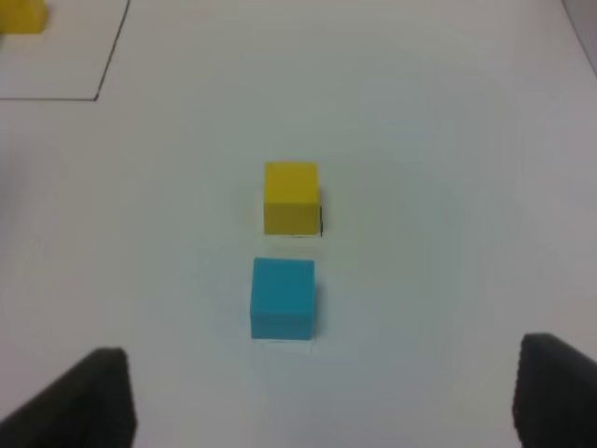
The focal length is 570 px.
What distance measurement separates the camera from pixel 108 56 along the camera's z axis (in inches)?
18.55

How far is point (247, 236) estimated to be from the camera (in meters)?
0.36

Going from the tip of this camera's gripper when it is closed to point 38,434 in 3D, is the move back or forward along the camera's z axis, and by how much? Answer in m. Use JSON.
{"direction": "back", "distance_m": 0.036}

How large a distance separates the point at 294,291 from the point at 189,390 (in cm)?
7.4

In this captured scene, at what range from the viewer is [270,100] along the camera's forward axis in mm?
445

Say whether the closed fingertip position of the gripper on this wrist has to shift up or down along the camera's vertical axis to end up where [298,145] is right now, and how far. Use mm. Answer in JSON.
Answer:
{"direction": "up", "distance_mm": 88}

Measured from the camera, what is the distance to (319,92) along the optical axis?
453 millimetres

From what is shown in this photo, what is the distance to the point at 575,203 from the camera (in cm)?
39.0

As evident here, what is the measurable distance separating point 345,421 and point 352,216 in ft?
0.45

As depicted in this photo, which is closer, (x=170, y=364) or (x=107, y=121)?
(x=170, y=364)

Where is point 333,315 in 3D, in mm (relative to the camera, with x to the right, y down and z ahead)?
(19, 52, 328)

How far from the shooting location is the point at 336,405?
11.65 inches

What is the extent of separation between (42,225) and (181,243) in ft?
0.29

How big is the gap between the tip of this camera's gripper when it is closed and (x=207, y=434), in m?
0.19

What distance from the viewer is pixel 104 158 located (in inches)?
15.73

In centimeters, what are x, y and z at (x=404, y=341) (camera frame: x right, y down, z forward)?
(5.8, 6.5, 32.0)

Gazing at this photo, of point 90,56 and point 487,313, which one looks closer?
point 487,313

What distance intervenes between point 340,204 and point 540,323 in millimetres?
141

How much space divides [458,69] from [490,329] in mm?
243

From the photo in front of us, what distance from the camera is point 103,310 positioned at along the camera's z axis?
325mm

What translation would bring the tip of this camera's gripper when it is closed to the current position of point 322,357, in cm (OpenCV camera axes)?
(0.9, 4.3, 19.1)

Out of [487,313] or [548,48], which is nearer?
[487,313]

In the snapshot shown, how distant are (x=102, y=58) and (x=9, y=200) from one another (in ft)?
0.51

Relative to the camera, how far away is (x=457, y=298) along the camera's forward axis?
1.114ft

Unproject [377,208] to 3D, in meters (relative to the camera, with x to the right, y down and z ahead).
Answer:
(0.051, -0.011, 0.380)
